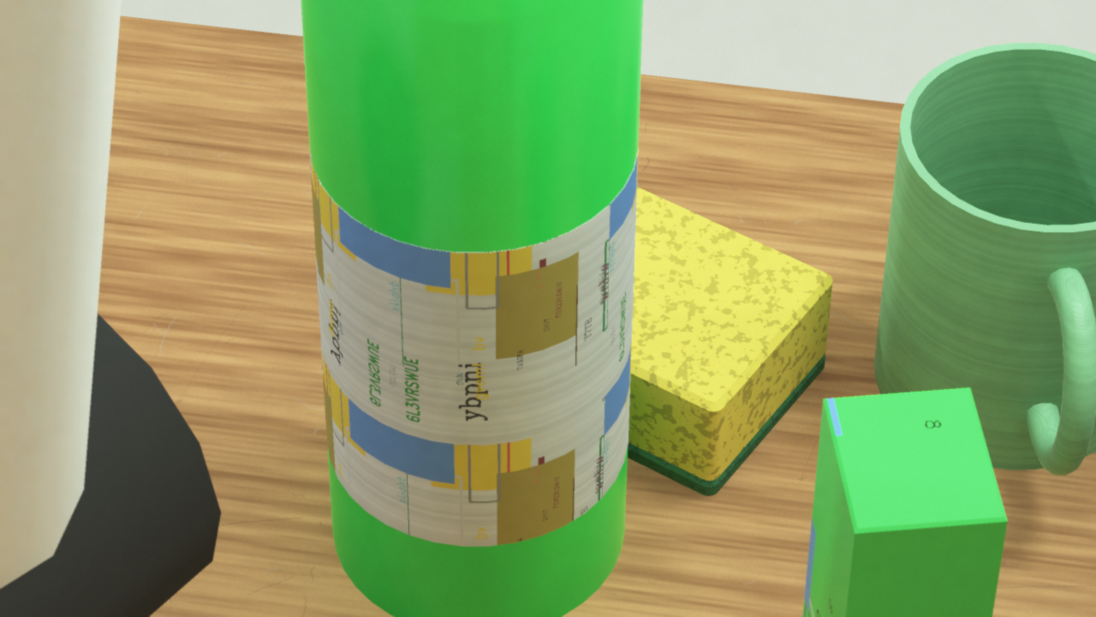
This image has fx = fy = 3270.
[request] Between the mug at column 991, row 269 and the spot at pixel column 97, row 192, which is nearer the lens?
[reply] spot at pixel column 97, row 192
[request] In this picture, how far from the camera is the spot at pixel column 850, row 543 (centimeters)?
[reply] 75.7
[request] Check: the spot at pixel column 967, row 270 nearer than 200 cm to camera? (yes/no)
[reply] Yes.
